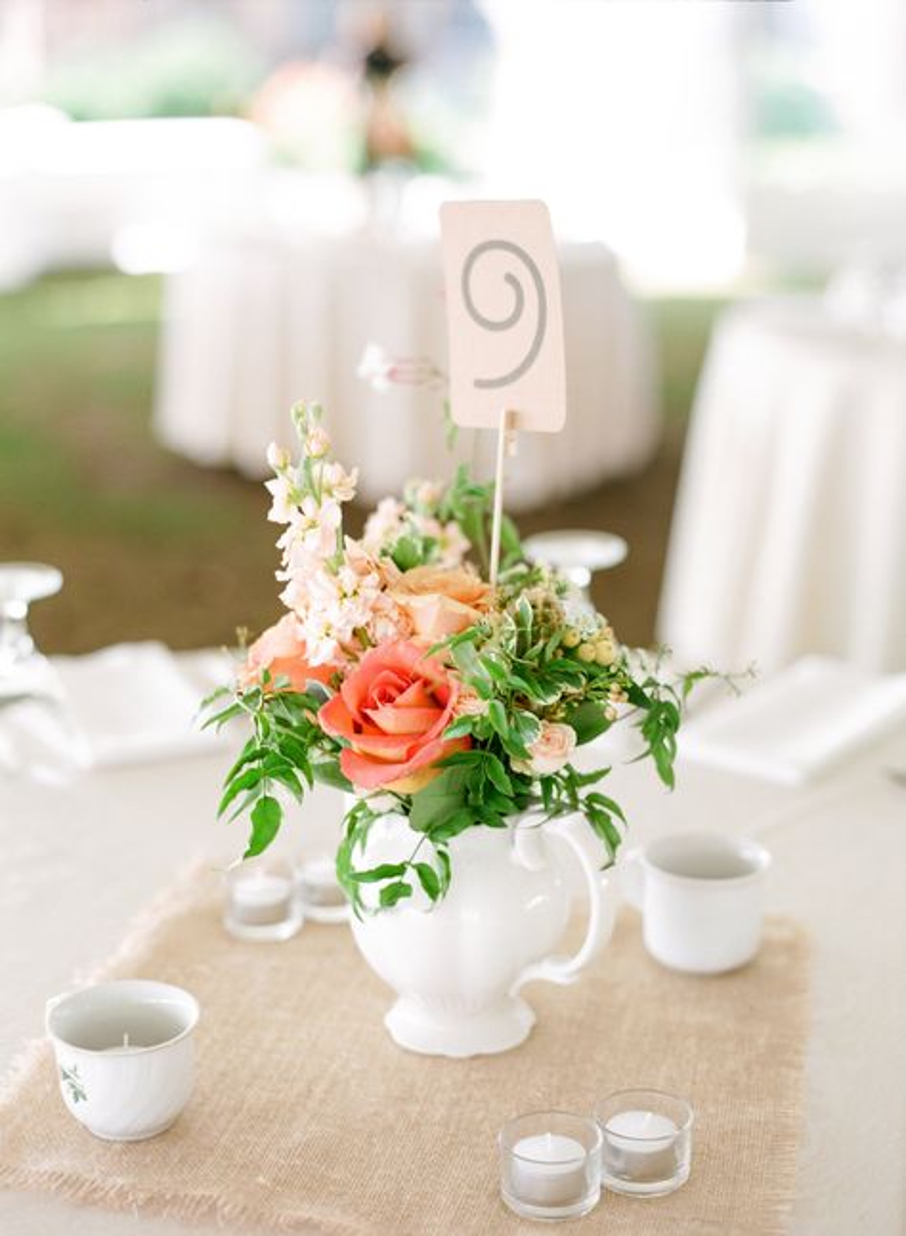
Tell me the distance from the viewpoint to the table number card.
161 cm
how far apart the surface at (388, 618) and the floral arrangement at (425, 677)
5 cm
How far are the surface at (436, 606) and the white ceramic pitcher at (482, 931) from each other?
19 cm
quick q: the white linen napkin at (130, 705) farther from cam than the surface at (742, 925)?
yes
